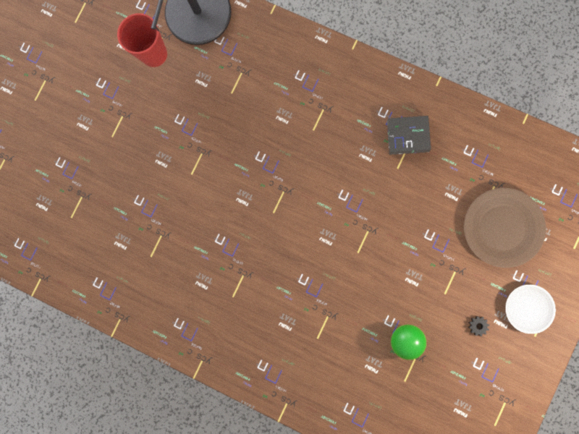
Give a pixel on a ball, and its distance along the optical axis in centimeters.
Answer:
(408, 342), 123.7 centimeters

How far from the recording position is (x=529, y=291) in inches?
50.64

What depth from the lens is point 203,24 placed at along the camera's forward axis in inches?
54.61

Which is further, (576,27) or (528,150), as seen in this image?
(576,27)

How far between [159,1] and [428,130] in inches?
22.24

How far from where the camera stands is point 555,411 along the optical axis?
204.3 centimetres

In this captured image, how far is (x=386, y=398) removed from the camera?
1.294m

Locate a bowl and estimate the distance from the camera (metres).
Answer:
(530, 309), 1.288 metres

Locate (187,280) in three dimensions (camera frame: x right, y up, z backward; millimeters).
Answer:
(-206, -129, -1346)

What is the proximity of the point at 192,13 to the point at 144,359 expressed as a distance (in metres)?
1.200

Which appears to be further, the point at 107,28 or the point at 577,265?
the point at 107,28

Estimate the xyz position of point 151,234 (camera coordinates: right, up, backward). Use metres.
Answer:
(-0.283, -0.036, -1.362)

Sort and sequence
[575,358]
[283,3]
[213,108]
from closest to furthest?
1. [213,108]
2. [575,358]
3. [283,3]

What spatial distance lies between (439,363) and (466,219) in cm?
28.6

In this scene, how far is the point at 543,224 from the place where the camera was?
4.227 feet

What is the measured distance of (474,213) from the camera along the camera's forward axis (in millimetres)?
1306

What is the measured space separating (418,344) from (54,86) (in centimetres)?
91.9

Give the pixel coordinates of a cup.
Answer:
(141, 39)

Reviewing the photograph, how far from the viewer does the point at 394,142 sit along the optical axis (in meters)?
1.318

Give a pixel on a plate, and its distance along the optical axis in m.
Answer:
(504, 227), 1.309 m

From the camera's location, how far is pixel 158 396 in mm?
2134
